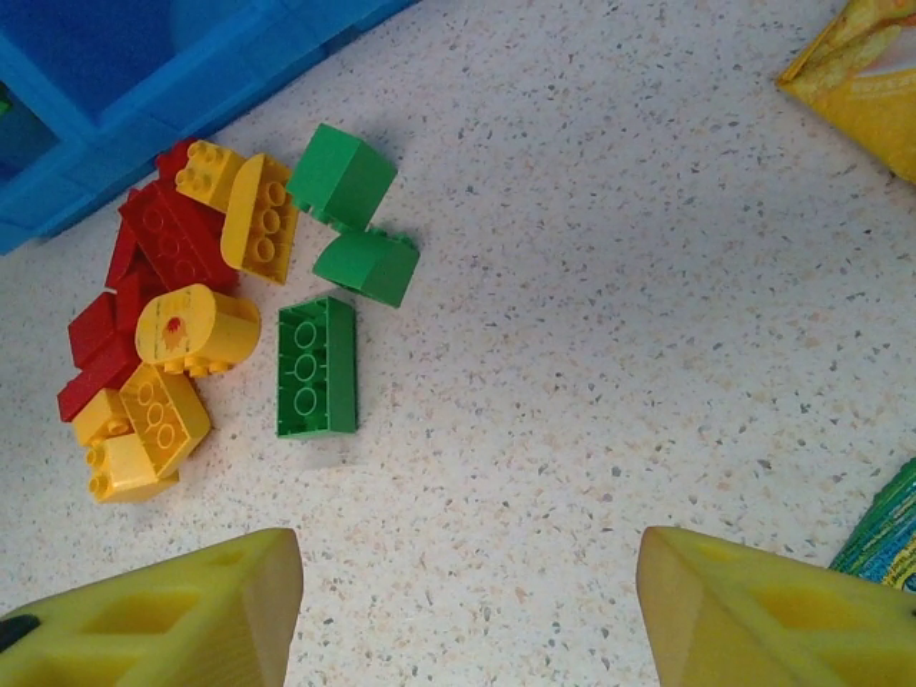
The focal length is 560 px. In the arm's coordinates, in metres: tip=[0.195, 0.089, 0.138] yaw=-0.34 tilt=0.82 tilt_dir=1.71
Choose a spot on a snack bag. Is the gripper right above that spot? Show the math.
Snack bag: pixel (859, 65)
Where the gripper would land: (623, 521)
Error right in the picture ≈ 0.092 m
Error up in the picture ≈ 0.146 m
Picture right, in the arm's axes = (cos(yaw), sin(yaw)) = (cos(-0.34), sin(-0.34)) = (0.943, -0.333)
Picture up, in the arm's axes = (-sin(yaw), cos(yaw)) = (0.333, 0.943)
Move = error right × picture right + error up × picture up = 0.092 × (0.943, -0.333) + 0.146 × (0.333, 0.943) = (0.135, 0.107) m
New position = tip + move = (0.195, 0.089) + (0.135, 0.107) = (0.330, 0.196) m
Distance to move = √(0.135² + 0.107²) = 0.172 m
Lined up (within 0.02 m)? 0.172 ≥ 0.02, so no
